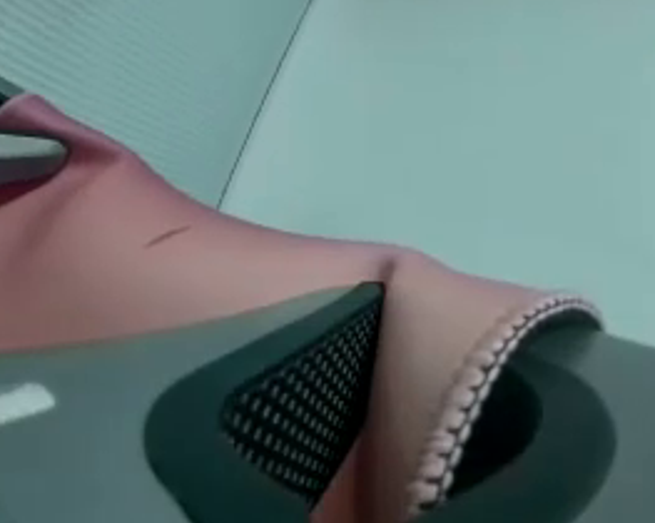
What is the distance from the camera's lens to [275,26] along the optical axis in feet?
3.33

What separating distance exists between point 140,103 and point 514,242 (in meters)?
1.03

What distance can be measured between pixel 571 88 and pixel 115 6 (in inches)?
48.82

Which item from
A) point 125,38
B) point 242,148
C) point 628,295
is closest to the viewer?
point 125,38

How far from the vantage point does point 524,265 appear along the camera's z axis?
0.99 m

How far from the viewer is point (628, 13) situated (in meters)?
0.77

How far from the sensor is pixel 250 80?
3.442 feet

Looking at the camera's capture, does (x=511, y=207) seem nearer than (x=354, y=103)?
Yes

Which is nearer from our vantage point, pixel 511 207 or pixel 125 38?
pixel 125 38

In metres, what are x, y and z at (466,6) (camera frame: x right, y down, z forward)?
(0.469, -0.845, 1.015)

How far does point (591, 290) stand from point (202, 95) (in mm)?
1178

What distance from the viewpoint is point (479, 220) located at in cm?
103.5

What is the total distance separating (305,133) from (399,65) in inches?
15.85

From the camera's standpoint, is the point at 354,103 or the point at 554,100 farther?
the point at 354,103

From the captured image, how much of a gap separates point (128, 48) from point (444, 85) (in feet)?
2.99

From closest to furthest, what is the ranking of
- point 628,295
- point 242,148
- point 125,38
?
point 125,38
point 628,295
point 242,148

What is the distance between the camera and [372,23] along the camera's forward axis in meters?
1.18

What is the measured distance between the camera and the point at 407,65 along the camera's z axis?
111.8 cm

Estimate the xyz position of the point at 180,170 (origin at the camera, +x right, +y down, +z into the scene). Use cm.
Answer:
(-40.2, -22.3, 100.4)

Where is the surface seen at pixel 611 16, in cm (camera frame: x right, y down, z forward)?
(89.9, -70.2, 79.5)

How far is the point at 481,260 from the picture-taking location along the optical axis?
1.04m

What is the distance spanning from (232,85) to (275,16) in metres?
0.27

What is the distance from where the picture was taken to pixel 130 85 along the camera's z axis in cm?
78.7
